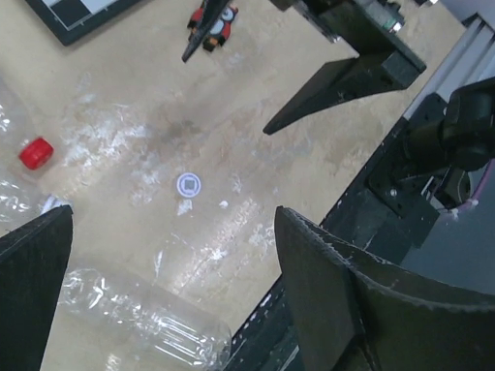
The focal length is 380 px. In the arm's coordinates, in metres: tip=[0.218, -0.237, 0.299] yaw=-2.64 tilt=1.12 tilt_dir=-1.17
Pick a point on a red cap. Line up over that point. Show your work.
Red cap: pixel (37, 152)
Where the gripper would land: (125, 239)
Gap right in the picture ≈ -0.093 m
Gap up in the picture ≈ 0.082 m
Picture right, in the arm's axes = (cos(yaw), sin(yaw)) = (cos(-2.64), sin(-2.64)) = (-0.877, -0.481)
Picture up, in the arm's axes = (-sin(yaw), cos(yaw)) = (0.481, -0.877)
Move = gap right × picture right + gap up × picture up = -0.093 × (-0.877, -0.481) + 0.082 × (0.481, -0.877) = (0.121, -0.027) m
Goal = tip + move = (0.218, -0.237) + (0.121, -0.027) = (0.339, -0.264) m
Distance to move = √(0.121² + (-0.027)²) = 0.124 m
Lined up already (within 0.02 m)? 0.124 ≥ 0.02, so no
